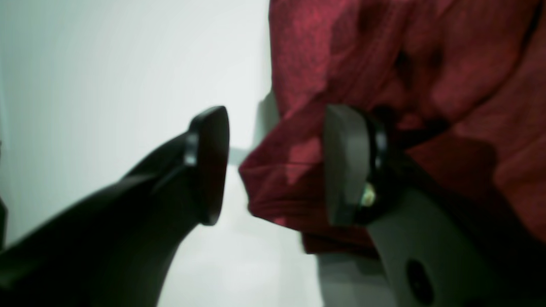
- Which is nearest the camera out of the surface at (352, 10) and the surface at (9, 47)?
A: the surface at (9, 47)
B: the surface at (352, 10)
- B
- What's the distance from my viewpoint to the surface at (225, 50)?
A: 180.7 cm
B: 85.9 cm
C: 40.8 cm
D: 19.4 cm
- D
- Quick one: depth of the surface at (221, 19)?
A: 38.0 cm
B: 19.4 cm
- B
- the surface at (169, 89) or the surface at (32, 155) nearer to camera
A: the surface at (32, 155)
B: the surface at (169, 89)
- B
